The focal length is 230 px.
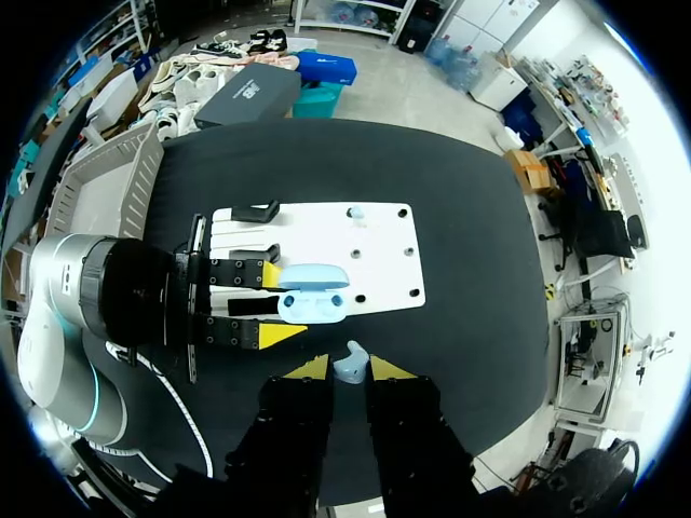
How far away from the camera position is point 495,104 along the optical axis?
1658mm

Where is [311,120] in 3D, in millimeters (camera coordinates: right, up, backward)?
(-71, 277, -347)

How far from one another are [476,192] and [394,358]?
0.359 m

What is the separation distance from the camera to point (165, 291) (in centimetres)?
13.0

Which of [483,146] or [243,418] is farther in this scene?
[483,146]

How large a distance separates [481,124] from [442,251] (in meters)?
2.228

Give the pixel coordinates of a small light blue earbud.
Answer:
(350, 362)

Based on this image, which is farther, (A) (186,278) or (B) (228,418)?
(B) (228,418)

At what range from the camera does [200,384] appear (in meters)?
0.240

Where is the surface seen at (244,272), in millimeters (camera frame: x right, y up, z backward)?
(-76, -1, -151)

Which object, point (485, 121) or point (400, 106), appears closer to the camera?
point (400, 106)

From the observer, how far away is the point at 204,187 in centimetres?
28.8

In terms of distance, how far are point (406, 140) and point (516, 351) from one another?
0.480m

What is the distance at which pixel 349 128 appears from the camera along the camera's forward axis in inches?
14.12

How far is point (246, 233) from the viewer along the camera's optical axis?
28.2cm

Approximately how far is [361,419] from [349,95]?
1.871 m

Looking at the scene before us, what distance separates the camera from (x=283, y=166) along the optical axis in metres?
0.320

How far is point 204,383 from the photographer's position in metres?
0.242

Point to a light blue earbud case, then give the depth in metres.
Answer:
(313, 309), 0.153 metres

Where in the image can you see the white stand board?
(377, 249)
